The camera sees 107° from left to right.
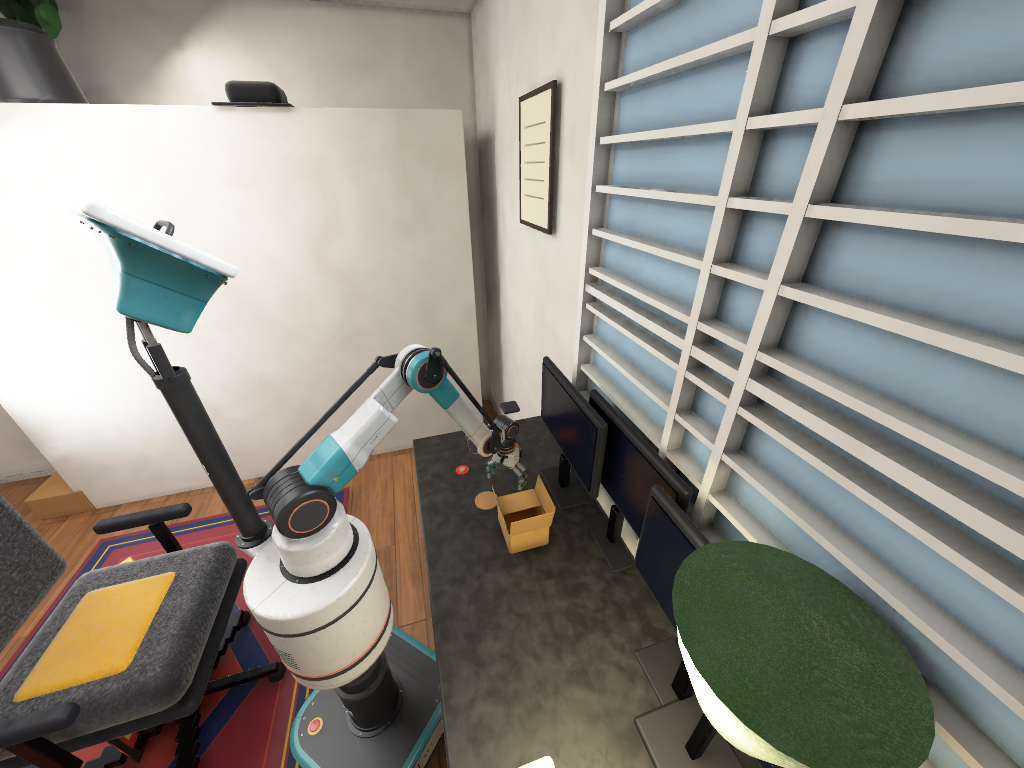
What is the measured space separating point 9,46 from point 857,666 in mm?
3142

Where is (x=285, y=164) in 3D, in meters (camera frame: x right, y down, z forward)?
(-1.109, -1.075, 1.845)

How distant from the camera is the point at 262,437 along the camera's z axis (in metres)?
2.486

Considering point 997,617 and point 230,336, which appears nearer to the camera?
point 997,617

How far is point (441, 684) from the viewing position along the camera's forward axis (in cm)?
93.7

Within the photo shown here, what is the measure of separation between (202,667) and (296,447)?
963mm

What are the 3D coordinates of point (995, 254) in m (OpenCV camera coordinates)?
(0.522, -0.140, 0.407)

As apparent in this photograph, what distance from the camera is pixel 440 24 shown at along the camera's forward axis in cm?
213.3

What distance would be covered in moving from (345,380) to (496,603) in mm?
1834

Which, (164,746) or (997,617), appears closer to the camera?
(997,617)

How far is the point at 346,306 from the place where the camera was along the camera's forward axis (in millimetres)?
2242

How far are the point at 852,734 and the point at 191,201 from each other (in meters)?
2.697

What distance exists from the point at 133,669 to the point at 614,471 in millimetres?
1527

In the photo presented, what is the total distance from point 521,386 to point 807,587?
6.104ft

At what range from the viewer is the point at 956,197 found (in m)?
0.428

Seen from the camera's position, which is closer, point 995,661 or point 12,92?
point 995,661

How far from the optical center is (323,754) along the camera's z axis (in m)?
1.230

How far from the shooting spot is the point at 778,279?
59.9 cm

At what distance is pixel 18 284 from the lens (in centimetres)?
177.7

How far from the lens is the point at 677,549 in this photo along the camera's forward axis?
0.800 metres

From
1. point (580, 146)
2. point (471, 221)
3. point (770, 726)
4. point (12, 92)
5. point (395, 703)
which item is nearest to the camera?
point (770, 726)

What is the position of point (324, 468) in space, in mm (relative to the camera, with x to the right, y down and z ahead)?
(-421, 190, 845)

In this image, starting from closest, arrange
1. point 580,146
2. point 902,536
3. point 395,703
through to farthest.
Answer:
point 902,536
point 580,146
point 395,703
